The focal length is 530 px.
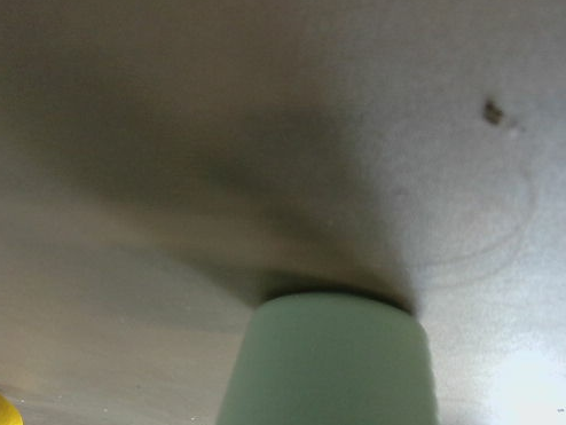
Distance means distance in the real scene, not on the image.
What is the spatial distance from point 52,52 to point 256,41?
34mm

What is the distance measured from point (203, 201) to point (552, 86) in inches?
2.90

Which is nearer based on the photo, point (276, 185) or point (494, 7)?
point (494, 7)

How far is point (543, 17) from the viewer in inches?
2.63

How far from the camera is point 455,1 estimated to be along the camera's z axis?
0.067 m

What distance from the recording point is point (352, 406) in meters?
0.128

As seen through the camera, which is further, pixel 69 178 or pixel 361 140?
pixel 69 178

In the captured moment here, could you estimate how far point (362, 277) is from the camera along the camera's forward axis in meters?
0.144

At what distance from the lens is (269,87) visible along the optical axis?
8.5cm

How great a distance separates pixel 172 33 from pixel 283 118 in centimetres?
2.3

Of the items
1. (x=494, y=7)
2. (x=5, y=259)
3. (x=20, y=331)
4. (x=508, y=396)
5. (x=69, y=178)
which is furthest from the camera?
(x=20, y=331)

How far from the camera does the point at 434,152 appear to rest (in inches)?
3.67

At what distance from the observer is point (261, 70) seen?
0.082m

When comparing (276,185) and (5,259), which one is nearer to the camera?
(276,185)

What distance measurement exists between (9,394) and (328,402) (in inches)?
17.25

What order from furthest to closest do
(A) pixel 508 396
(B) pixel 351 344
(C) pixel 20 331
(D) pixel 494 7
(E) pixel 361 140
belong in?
(C) pixel 20 331, (A) pixel 508 396, (B) pixel 351 344, (E) pixel 361 140, (D) pixel 494 7

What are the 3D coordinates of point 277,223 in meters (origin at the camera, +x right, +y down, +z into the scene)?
(-0.001, 0.003, 0.124)

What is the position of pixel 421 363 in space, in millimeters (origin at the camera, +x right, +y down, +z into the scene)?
(39, 43, 149)

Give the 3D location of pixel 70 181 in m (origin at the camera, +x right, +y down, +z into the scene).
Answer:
(-0.049, -0.007, 0.121)

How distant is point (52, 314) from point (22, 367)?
14.9 cm

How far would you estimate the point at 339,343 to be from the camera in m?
0.139

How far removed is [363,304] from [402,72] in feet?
0.278

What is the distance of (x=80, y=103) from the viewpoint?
0.314 ft
